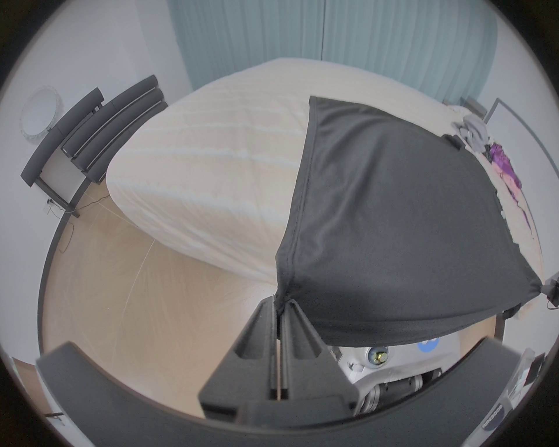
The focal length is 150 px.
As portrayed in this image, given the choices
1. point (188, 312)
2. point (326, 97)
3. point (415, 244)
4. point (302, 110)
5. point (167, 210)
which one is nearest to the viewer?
point (415, 244)

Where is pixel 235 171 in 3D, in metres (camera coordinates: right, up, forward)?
(-0.056, 0.068, 0.187)

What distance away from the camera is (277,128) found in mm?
231

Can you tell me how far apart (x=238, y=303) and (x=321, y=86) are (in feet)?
2.53

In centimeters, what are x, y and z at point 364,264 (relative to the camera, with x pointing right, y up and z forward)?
(7.1, -3.4, 11.4)

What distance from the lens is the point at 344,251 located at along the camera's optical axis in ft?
0.39

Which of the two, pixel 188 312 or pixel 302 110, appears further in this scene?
pixel 188 312

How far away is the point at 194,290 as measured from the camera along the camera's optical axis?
50.8 cm

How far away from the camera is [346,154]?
7.42 inches

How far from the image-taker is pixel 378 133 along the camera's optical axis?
0.22 meters

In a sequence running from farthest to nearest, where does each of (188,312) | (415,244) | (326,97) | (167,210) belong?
(188,312)
(326,97)
(167,210)
(415,244)

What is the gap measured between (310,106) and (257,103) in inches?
4.70

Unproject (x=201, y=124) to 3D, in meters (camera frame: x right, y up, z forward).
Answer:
(-0.157, 0.202, 0.252)

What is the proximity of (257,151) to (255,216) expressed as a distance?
0.324 ft

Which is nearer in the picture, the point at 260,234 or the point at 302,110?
the point at 260,234

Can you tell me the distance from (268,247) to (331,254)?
0.11 meters

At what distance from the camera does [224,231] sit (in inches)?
8.23

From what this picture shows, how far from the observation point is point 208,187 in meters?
0.18

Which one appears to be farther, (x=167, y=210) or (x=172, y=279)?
(x=172, y=279)

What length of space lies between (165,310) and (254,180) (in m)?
0.65

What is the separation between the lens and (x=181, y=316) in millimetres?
460

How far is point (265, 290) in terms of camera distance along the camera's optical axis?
0.52 meters

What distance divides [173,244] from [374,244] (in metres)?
0.44
